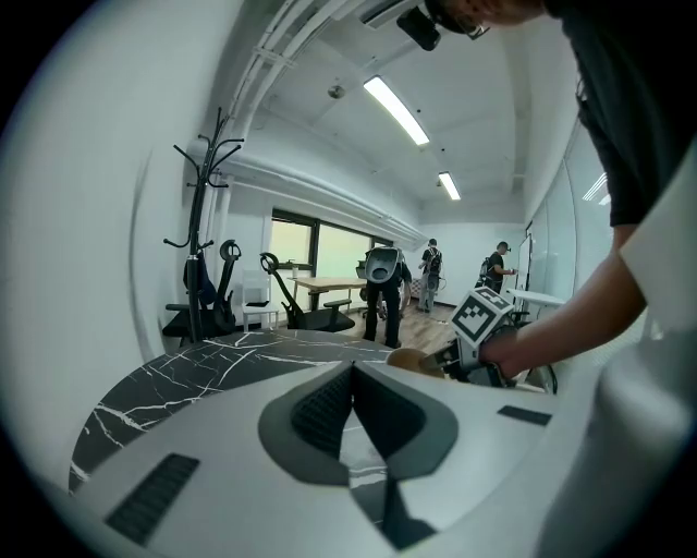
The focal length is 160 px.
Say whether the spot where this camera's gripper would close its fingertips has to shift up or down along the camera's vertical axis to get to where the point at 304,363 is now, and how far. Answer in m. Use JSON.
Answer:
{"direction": "down", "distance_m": 0.183}

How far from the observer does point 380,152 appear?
108.83 inches

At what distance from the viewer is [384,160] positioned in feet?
9.95

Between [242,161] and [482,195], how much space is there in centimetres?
532.4

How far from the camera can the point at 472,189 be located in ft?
11.32

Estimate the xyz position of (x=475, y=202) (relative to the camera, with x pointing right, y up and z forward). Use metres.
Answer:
(3.497, 2.092, 3.608)

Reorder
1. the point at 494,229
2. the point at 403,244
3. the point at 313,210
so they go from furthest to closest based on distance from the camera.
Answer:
the point at 403,244, the point at 494,229, the point at 313,210

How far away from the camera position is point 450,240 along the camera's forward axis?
4.14 m

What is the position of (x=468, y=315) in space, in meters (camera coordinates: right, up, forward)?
(0.183, -0.057, 0.213)

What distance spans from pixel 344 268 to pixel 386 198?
196.3cm

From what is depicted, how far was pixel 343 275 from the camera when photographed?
353.7cm

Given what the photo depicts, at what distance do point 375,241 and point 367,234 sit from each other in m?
0.34

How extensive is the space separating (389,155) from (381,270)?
2697 millimetres

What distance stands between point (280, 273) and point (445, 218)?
15.110 feet

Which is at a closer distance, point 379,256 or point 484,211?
point 379,256

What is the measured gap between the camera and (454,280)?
402.1cm

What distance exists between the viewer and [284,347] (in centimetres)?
48.8

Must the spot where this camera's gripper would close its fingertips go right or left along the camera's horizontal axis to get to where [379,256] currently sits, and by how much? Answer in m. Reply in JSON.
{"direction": "right", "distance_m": 0.342}

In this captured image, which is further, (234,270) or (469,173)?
(469,173)

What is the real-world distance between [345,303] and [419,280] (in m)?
3.60

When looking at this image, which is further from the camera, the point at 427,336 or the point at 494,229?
the point at 494,229

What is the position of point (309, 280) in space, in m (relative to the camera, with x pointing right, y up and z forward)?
(-0.550, -0.036, 2.322)

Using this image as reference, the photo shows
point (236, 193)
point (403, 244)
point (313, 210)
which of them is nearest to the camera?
point (236, 193)

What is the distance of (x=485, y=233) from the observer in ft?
11.41

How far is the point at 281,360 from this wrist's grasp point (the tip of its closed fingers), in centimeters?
40.4

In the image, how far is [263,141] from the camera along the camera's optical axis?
1.69m

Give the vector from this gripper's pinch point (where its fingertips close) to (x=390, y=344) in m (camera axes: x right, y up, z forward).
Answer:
(0.512, -0.768, 1.788)
